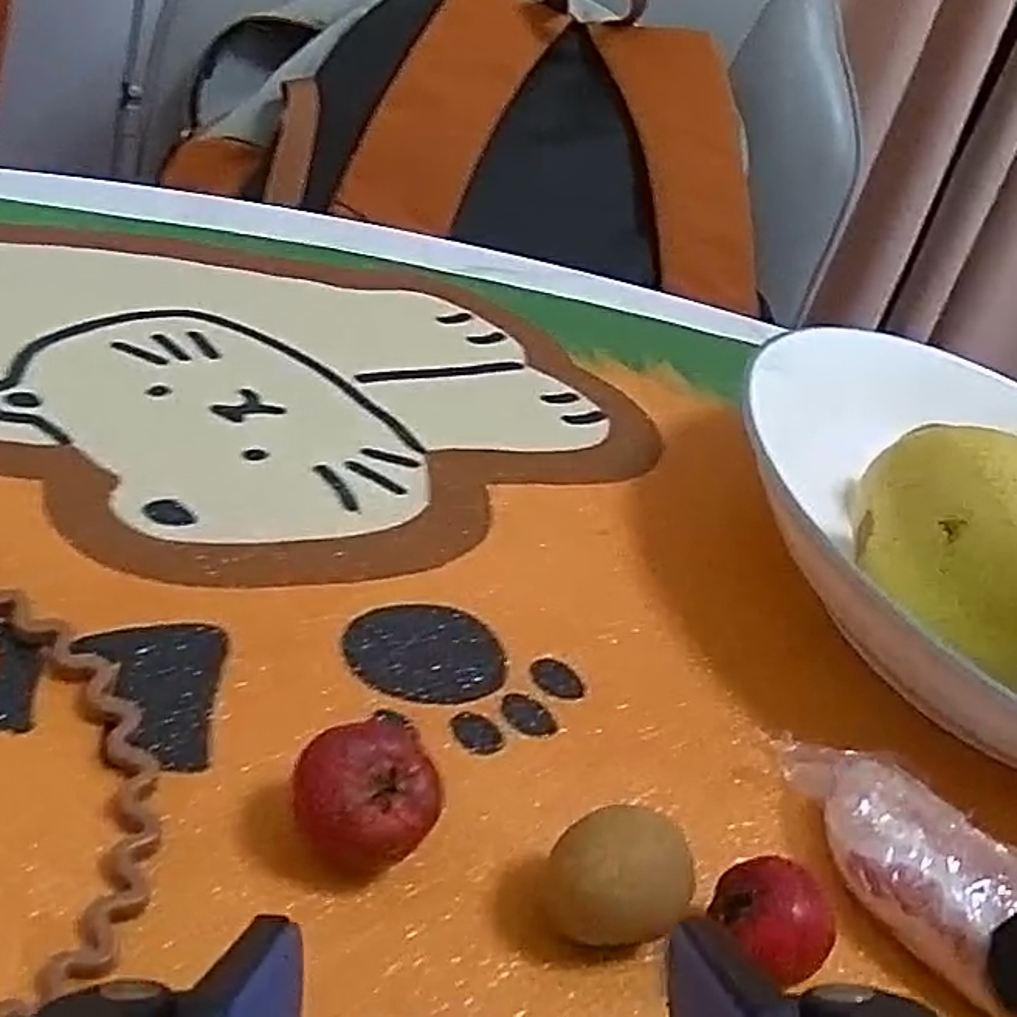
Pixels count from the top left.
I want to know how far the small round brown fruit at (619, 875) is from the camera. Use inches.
7.8 inches.

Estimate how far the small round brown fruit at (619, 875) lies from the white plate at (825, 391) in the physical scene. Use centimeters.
20.8 centimeters.

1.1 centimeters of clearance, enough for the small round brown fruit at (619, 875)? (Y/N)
N.

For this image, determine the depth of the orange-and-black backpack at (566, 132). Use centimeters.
63.3 centimeters.

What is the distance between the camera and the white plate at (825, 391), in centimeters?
34.5 centimeters.

